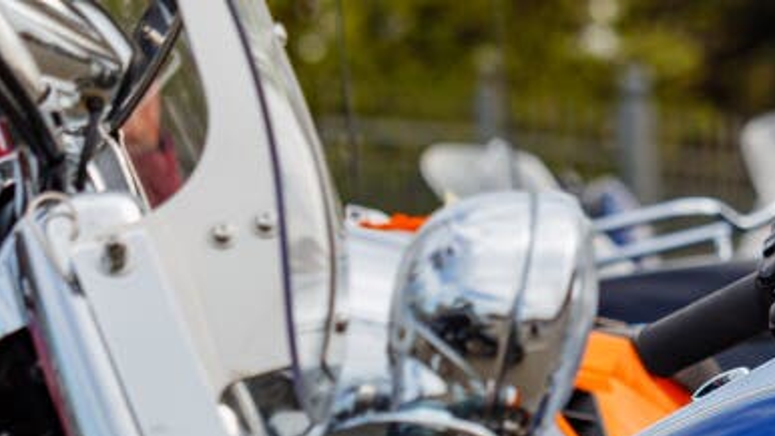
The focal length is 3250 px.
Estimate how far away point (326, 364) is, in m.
1.55
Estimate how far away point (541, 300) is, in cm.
147.4
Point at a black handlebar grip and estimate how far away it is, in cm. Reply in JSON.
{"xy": [705, 326], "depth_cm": 223.8}
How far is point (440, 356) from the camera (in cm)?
147.9
